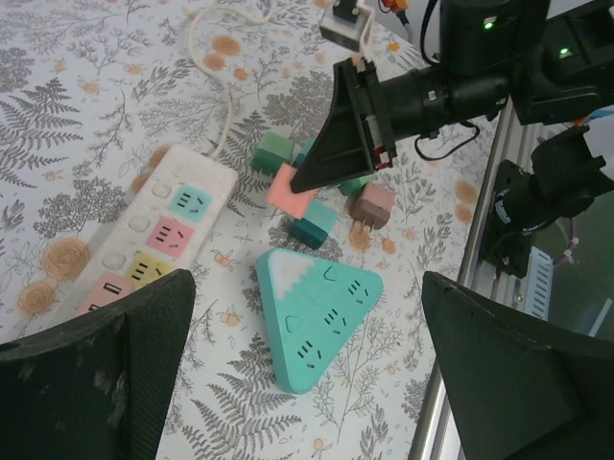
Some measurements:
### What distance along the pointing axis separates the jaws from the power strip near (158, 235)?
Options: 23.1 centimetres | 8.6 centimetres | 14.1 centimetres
14.1 centimetres

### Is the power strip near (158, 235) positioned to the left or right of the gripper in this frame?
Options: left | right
left

